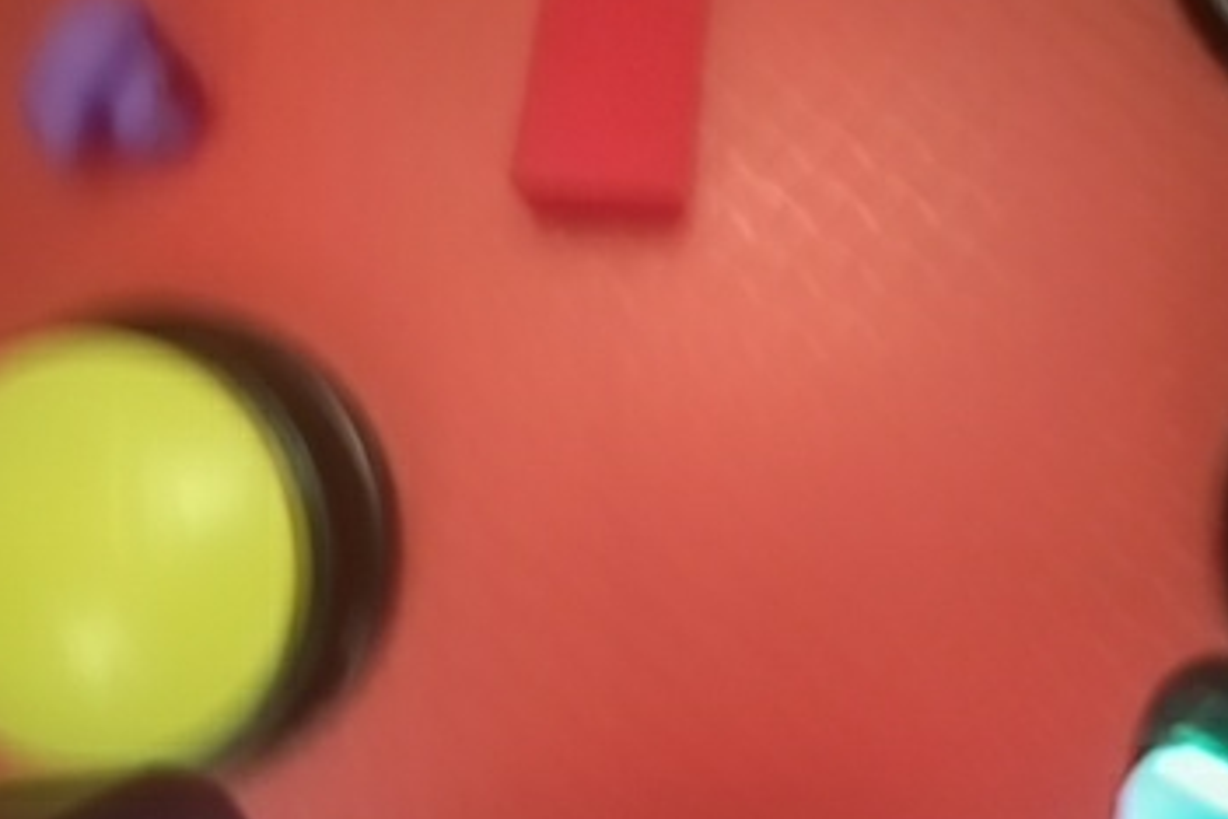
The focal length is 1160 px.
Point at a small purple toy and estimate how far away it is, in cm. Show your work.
Position in the image: (117, 96)
Edges: (28, 77), (185, 71)
Size in the image = sqrt((185 - 28)**2 + (77 - 71)**2) = 157 px
True size ~ 2.8 cm
Depth = focal length * true size / size in the image = 1160 * 2.8 / 157 = 20.7 cm
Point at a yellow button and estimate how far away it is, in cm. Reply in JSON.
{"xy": [99, 565], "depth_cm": 19.5}
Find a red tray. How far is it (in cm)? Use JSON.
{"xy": [809, 495], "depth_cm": 22.3}
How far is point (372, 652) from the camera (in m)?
0.224
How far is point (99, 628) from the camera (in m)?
0.195
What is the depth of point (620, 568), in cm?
22.4
